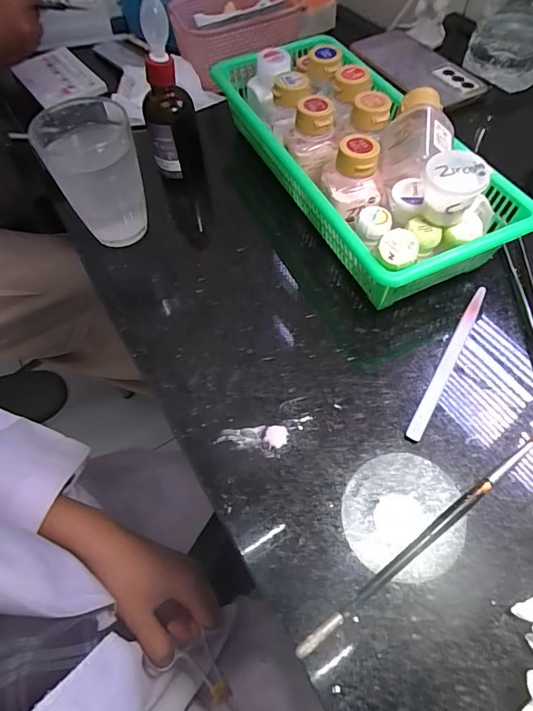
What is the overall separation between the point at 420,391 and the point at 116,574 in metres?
0.28

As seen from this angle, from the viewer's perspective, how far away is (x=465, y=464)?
26.0 cm

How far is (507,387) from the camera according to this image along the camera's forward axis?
0.29 metres

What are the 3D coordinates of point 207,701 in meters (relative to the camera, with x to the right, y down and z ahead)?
(-0.049, 0.290, 0.360)

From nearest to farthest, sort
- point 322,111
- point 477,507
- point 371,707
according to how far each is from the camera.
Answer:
point 371,707 → point 477,507 → point 322,111

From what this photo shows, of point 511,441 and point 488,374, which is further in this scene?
point 488,374

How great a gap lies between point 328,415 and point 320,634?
120 millimetres

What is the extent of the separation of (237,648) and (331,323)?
0.32 m

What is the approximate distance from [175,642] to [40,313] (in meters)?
0.47

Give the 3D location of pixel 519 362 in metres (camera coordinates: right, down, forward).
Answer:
(0.174, 0.005, 0.295)

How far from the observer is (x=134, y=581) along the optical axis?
1.155ft

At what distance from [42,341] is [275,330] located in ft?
1.68

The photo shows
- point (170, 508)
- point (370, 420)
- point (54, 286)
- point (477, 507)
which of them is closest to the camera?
point (477, 507)

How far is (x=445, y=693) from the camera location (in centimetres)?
20.4

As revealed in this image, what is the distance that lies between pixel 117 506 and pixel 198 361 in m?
0.24

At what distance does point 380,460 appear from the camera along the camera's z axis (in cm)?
26.3

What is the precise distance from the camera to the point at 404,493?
0.25 metres

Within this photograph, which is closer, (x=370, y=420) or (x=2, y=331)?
(x=370, y=420)

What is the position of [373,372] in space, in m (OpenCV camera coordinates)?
(0.073, 0.011, 0.294)

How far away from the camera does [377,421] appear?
10.86 inches

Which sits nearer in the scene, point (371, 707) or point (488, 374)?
point (371, 707)

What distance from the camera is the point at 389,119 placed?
1.082 ft

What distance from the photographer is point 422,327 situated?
0.31 m
